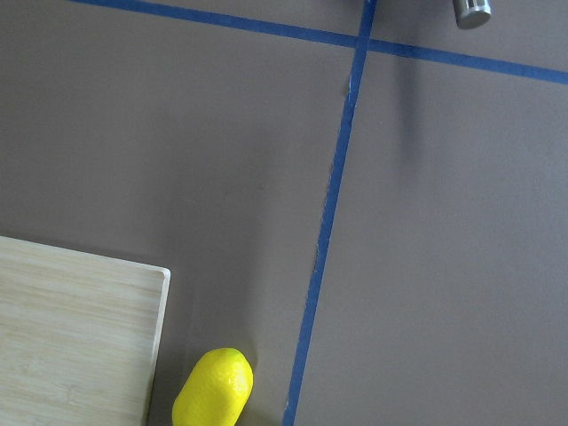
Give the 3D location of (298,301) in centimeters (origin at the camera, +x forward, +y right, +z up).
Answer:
(36.6, 1.2, -8.0)

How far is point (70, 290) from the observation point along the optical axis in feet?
1.21

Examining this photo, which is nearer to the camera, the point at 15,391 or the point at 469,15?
the point at 469,15

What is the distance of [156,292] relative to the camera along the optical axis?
36.5 cm

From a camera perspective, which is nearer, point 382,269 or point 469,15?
point 469,15

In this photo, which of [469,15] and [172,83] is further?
[172,83]

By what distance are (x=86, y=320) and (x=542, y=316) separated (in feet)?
1.32

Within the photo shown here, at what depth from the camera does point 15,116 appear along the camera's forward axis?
377mm

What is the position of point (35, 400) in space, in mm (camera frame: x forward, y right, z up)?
(372, -228, -172)

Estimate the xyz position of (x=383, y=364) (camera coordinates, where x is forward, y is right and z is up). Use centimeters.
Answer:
(36.4, 8.8, -13.5)

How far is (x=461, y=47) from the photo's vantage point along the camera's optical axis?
1.165 ft

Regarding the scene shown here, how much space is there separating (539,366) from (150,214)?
369 mm

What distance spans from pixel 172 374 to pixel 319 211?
198 millimetres

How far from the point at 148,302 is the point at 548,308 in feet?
1.15

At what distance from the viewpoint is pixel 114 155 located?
0.37 metres

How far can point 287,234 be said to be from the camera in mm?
366

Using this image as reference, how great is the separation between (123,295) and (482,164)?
33.6 centimetres

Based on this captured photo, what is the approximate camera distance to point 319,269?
0.36m

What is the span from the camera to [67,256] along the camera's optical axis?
368mm

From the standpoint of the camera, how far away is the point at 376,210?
36.1 centimetres

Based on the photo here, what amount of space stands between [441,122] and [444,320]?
0.17m
